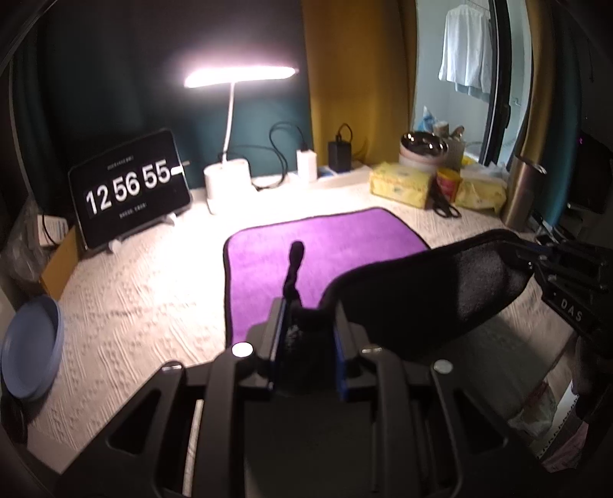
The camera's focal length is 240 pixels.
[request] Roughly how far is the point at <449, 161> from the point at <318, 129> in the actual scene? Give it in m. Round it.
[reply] 0.34 m
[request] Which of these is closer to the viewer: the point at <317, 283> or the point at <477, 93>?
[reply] the point at <317, 283>
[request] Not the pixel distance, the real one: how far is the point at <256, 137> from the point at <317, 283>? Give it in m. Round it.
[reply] 0.34 m
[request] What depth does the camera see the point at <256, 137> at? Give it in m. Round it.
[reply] 0.45 m
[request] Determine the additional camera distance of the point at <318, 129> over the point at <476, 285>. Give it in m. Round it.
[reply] 0.33 m
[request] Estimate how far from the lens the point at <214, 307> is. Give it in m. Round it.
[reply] 0.26 m
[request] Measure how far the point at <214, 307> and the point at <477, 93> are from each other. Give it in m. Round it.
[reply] 2.13 m
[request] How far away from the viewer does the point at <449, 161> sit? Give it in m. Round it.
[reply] 0.49 m
